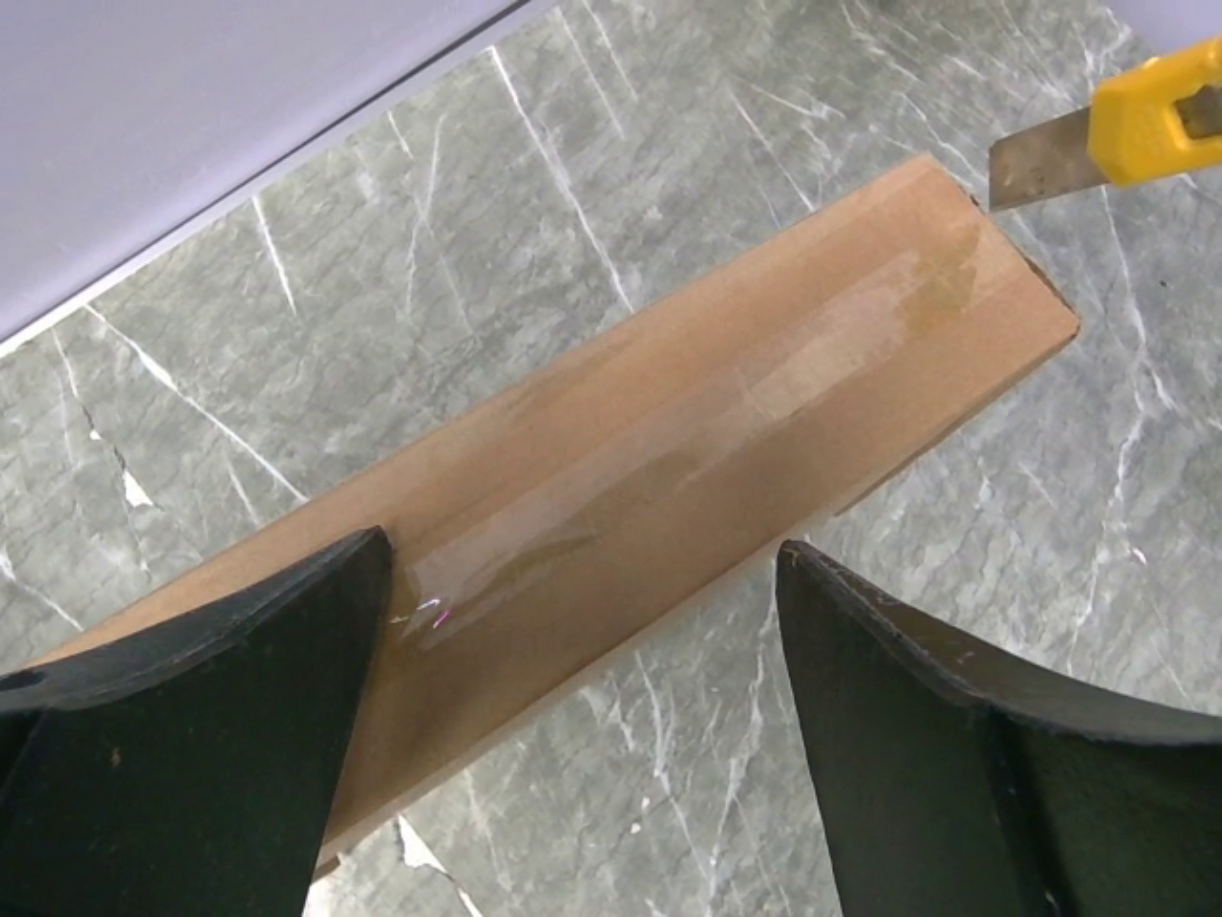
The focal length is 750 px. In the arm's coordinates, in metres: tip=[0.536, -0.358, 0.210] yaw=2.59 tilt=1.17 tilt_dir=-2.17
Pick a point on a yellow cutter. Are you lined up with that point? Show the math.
Yellow cutter: pixel (1152, 123)
Going straight down, the gripper lands at: (577, 555)
Error right in the image ≈ 0.104 m
Error up in the image ≈ 0.077 m
Image right, in the arm's axes = (cos(yaw), sin(yaw)) = (cos(2.59), sin(2.59)) = (-0.852, 0.524)
Image up, in the arm's axes = (-sin(yaw), cos(yaw)) = (-0.524, -0.852)
Move = error right × image right + error up × image up = 0.104 × (-0.852, 0.524) + 0.077 × (-0.524, -0.852) = (-0.129, -0.011) m
New position = tip + move = (0.536, -0.358) + (-0.129, -0.011) = (0.407, -0.369) m
Distance to move = √((-0.129)² + (-0.011)²) = 0.129 m
Lined up (within 0.02 m)? 0.129 ≥ 0.02, so no
